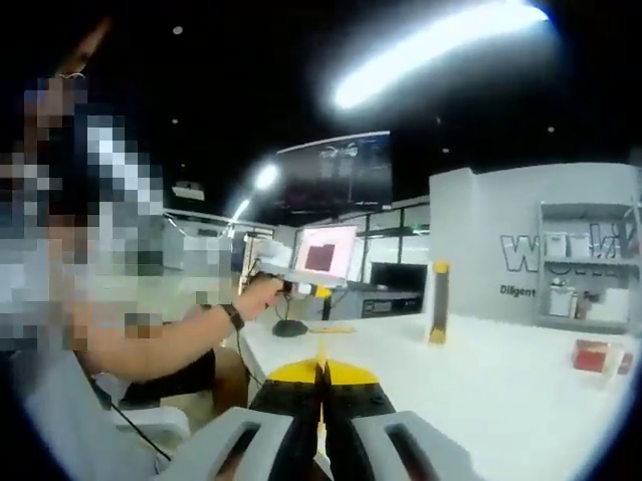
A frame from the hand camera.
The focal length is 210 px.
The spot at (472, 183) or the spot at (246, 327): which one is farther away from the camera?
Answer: spot at (472, 183)
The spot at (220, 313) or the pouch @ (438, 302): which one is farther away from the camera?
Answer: pouch @ (438, 302)
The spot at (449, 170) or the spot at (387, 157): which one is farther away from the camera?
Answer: spot at (449, 170)
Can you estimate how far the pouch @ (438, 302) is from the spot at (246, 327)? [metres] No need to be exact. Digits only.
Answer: 0.5
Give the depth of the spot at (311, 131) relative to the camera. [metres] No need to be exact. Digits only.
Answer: 2.5
